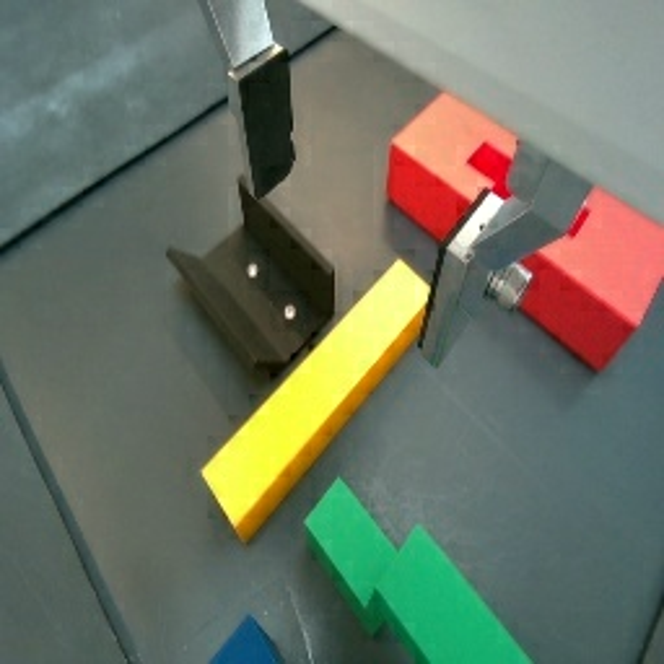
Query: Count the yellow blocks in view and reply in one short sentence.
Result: There is one yellow block.
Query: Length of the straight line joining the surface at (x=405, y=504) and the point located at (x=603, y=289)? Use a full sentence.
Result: The Euclidean distance from the surface at (x=405, y=504) to the point located at (x=603, y=289) measures 7.6 inches.
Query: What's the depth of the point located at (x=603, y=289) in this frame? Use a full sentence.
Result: From where the picture was taken, the point located at (x=603, y=289) is about 12.0 inches away.
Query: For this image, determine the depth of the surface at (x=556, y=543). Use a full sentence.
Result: The distance from the camera to the surface at (x=556, y=543) is 11.0 inches.
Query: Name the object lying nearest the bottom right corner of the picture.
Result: A green stepped block
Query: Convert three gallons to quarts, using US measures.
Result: 12 quarts
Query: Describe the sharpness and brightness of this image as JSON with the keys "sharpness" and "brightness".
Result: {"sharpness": "slightly soft", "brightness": "moderate"}
